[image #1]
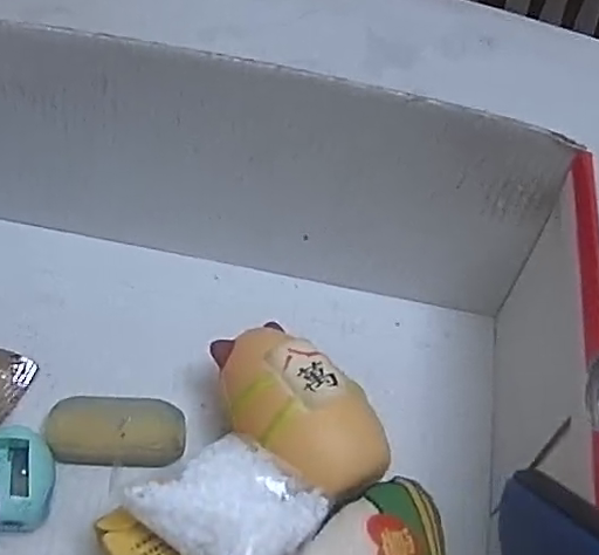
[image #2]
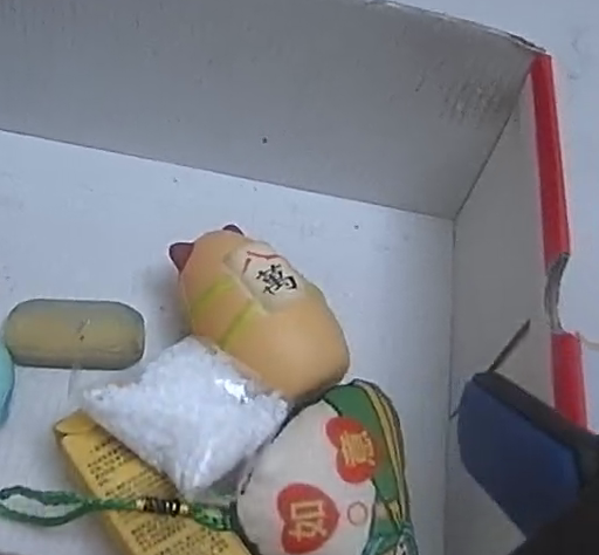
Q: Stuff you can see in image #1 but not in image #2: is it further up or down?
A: up
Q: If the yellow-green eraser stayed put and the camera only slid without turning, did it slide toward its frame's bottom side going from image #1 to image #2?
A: yes
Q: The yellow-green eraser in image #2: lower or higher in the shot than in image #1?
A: higher
